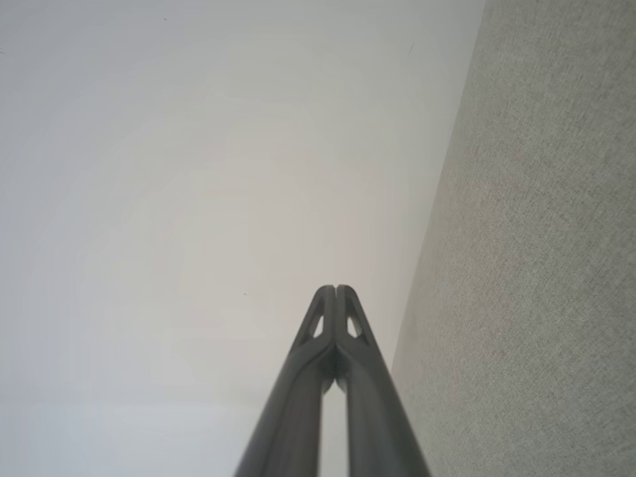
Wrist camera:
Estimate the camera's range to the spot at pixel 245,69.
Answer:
49.8 centimetres.
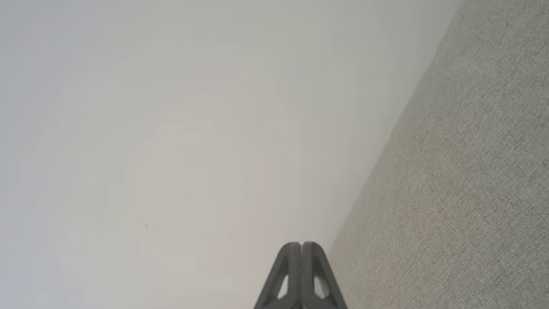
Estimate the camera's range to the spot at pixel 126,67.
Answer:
53.8 centimetres.
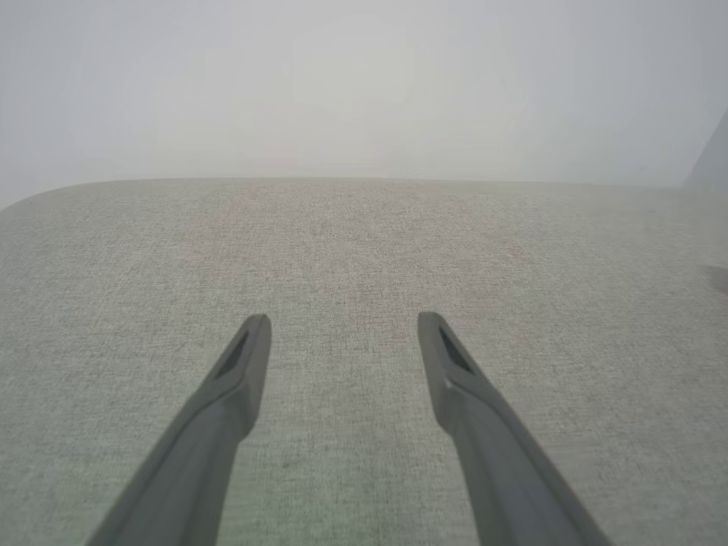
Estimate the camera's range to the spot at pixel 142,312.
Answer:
21.3 centimetres.
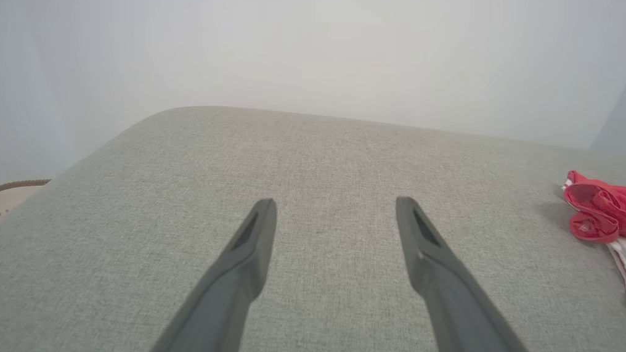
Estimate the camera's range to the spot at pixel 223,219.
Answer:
29.2 centimetres.
